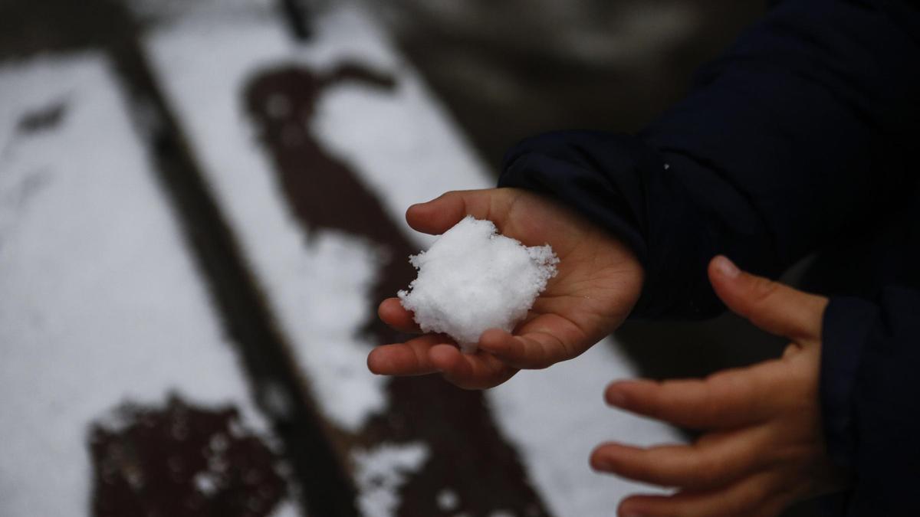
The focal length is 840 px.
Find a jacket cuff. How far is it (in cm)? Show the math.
Position in the image: (843, 373)
Edge pixels: (836, 463), (847, 297)
Apparent span = sqrt((847 - 836)^2 + (463 - 297)^2) = 166 px
Real span: about 7.5 cm
Distance = focal length * real span / apparent span = 840 * 7.5 / 166 = 38.0 cm
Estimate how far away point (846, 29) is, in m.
0.520
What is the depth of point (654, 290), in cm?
47.1
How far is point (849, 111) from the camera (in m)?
0.515
